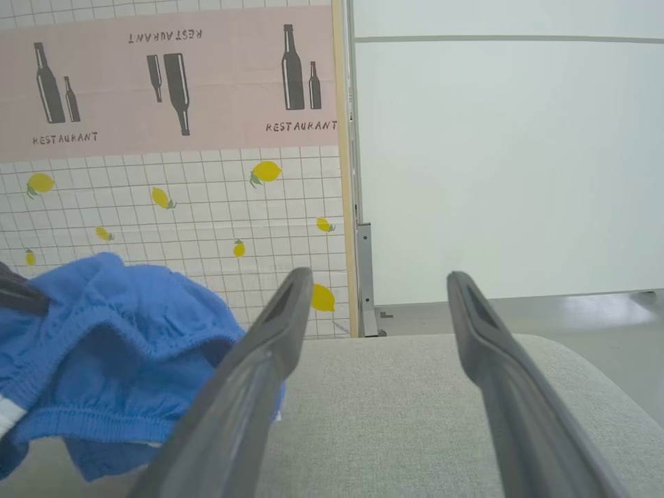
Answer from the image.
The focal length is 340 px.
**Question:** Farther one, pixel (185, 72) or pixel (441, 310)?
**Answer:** pixel (441, 310)

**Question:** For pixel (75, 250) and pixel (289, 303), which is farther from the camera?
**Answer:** pixel (75, 250)

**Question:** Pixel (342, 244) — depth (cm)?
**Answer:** 93.6

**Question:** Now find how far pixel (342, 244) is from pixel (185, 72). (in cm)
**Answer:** 56.3

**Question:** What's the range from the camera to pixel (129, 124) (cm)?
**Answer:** 88.8

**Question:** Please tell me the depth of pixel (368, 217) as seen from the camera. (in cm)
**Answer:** 107.1

